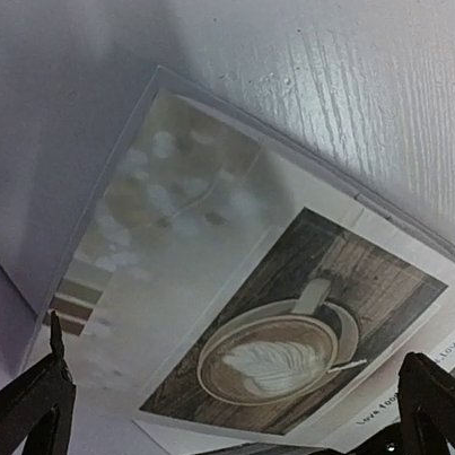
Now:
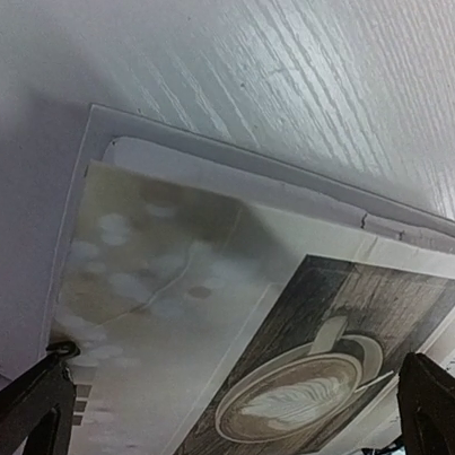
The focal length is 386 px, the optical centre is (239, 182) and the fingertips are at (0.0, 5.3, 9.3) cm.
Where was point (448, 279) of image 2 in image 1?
[425, 273]
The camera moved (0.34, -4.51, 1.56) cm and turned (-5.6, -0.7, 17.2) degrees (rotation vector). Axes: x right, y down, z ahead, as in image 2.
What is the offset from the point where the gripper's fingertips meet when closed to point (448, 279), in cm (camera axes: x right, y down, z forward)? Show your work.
Same point in image 1: (425, 273)
Lens distortion: too large to triangulate
Depth: about 13.4 cm
Right of the camera: about 8.3 cm
Down from the camera: about 3.8 cm
From the fingertips = (right, down, depth) - fingertips = (8.3, 3.8, 13.4) - (0.0, 5.3, 9.3) = (8.3, -1.5, 4.1) cm
Would closing now pinch that exact spot? no
